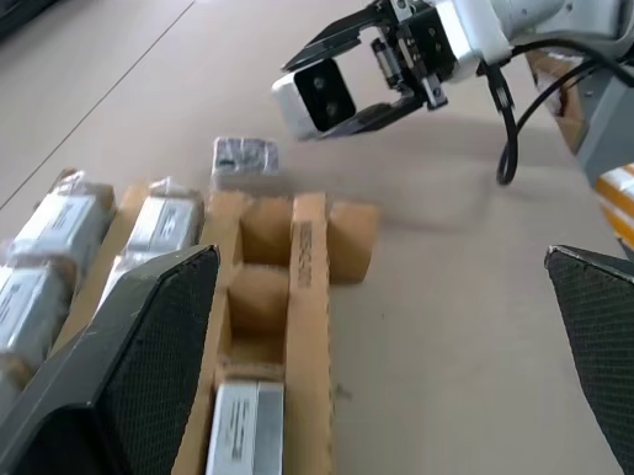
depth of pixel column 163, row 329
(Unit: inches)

2.9

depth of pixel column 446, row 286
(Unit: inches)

10.6

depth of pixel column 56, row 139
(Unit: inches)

13.5

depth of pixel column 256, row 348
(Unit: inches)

8.6

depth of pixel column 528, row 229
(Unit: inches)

12.4

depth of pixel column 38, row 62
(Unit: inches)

16.7

